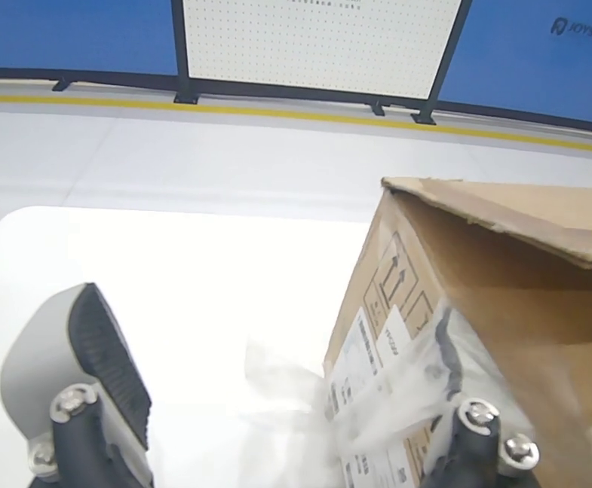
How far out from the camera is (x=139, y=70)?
83.45 inches

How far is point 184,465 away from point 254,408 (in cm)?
6.5

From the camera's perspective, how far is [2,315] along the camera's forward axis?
297mm

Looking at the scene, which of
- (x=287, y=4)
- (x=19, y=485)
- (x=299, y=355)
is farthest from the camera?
(x=287, y=4)

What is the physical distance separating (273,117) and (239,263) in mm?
1985

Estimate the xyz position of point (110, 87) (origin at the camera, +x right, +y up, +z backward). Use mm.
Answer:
(-1114, 939, -2225)

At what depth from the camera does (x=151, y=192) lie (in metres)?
1.562

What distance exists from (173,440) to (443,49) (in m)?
2.469

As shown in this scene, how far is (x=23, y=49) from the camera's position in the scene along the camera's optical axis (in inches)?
76.51

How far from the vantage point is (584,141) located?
2.515 m

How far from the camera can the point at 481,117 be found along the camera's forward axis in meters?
2.495

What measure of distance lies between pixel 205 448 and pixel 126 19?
2.307 meters

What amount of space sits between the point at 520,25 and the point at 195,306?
2497 millimetres

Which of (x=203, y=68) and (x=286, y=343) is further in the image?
(x=203, y=68)

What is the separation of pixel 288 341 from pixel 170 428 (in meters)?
0.121

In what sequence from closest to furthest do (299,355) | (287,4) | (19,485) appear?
1. (19,485)
2. (299,355)
3. (287,4)

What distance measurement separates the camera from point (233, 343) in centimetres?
30.7

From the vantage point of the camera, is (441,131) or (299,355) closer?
(299,355)

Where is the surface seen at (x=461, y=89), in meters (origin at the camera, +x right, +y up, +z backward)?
(0.992, 0.926, -2.311)

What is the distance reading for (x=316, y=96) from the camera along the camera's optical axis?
232.7 cm

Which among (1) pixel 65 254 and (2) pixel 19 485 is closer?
(2) pixel 19 485

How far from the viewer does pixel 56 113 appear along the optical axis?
6.504 feet

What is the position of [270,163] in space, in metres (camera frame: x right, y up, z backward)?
(-0.125, 0.391, -1.836)
